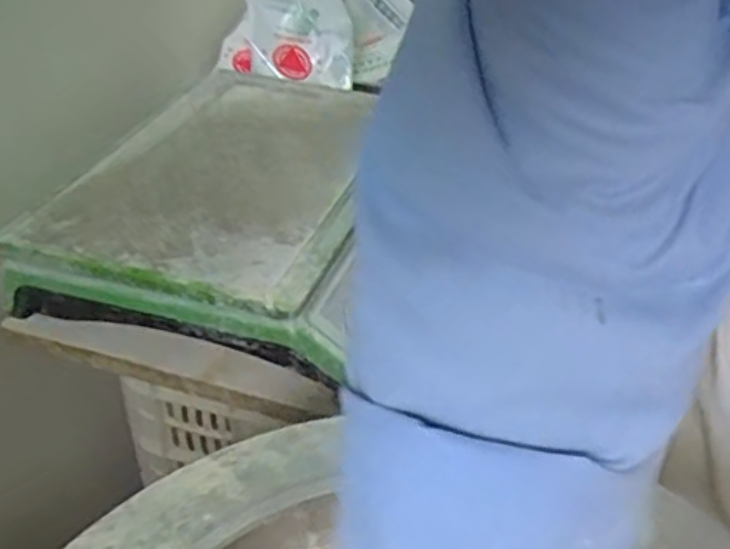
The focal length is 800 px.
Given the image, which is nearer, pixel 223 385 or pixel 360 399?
pixel 360 399

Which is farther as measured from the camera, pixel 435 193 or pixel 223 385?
pixel 223 385

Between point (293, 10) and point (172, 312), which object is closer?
point (172, 312)

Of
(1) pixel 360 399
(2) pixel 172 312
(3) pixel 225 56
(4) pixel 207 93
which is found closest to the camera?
(1) pixel 360 399

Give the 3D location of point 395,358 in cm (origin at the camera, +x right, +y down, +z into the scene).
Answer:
(0.9, 2.4, 23.1)

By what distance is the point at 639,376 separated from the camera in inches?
8.83

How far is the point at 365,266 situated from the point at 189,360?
429mm

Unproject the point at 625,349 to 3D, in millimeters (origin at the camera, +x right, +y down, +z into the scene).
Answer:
(73, 21, 221)

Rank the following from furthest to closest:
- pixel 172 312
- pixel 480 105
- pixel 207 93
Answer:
pixel 207 93, pixel 172 312, pixel 480 105

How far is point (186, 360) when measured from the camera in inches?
25.23

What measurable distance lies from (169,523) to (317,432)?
0.275 feet

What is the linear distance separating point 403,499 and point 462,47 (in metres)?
0.128

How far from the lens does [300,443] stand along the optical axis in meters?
0.402

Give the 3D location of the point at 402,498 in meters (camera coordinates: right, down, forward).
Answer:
(0.011, 0.063, 0.228)

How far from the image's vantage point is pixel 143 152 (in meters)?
0.690

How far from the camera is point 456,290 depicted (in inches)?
8.64

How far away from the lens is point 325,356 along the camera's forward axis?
55.9 centimetres

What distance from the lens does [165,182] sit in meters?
0.647

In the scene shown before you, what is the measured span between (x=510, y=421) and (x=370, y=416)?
1.65 inches

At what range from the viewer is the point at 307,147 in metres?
0.713

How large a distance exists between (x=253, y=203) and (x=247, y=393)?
0.481 feet

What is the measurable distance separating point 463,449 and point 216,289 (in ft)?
1.148

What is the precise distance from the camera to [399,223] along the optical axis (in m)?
0.229
